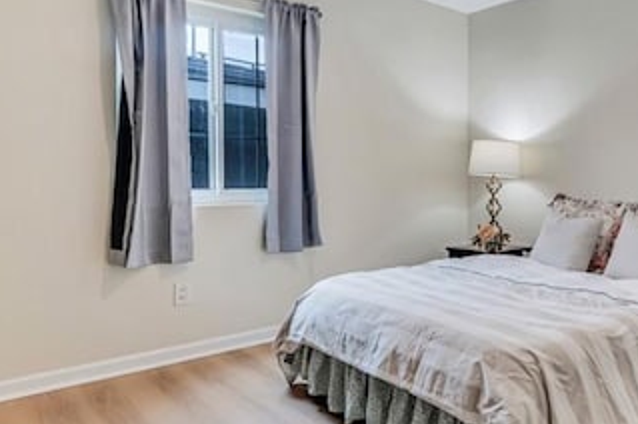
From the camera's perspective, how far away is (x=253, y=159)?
3960mm

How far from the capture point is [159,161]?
11.4ft

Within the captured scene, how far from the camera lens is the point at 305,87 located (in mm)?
3938

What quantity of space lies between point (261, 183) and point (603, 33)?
2619mm

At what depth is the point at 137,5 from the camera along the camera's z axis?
335cm

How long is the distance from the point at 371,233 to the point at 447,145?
108cm

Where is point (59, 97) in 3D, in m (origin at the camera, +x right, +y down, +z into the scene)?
(-1.30, -0.61, 3.28)

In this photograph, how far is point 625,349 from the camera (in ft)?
6.52

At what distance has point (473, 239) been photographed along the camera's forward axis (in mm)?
4722

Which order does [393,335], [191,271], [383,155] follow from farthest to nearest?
1. [383,155]
2. [191,271]
3. [393,335]

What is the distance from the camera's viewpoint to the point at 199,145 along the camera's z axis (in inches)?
149

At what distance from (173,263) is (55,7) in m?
1.49

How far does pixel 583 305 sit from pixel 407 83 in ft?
8.74

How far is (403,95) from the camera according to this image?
14.7ft

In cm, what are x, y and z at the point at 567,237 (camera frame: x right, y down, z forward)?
(156, 16, 331)

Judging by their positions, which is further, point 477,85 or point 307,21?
point 477,85

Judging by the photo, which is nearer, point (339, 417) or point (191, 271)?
point (339, 417)

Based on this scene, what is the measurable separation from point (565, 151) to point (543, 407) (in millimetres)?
2708

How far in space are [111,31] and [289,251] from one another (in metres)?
1.67

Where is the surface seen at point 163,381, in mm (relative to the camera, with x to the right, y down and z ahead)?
(-792, 904, 3369)

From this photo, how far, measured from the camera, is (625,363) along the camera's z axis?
197 centimetres

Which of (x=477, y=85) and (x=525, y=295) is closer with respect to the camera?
(x=525, y=295)

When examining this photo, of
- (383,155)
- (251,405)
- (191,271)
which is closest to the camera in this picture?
(251,405)
